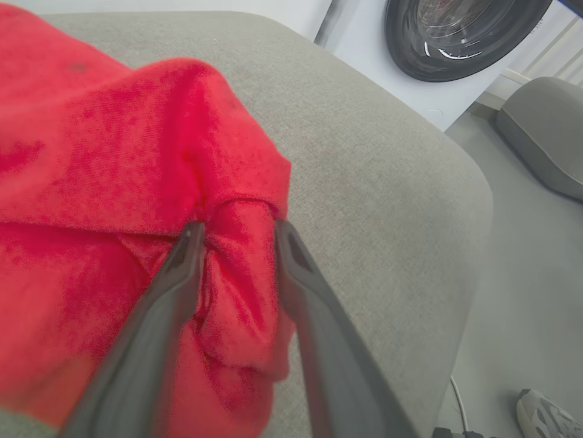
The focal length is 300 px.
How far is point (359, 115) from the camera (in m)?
0.348
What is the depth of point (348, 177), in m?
0.258
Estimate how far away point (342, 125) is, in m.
0.313
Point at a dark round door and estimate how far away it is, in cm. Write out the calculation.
Location: (458, 36)
Opposite edges: (385, 41), (521, 41)
Apparent span = 521 − 385 = 136 px
Real span ≈ 33.2 cm
Distance = focal length × real span / apparent span = 300 × 33.2 / 136 = 73.2 cm
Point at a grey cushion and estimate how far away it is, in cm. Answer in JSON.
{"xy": [566, 139], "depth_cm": 125.6}
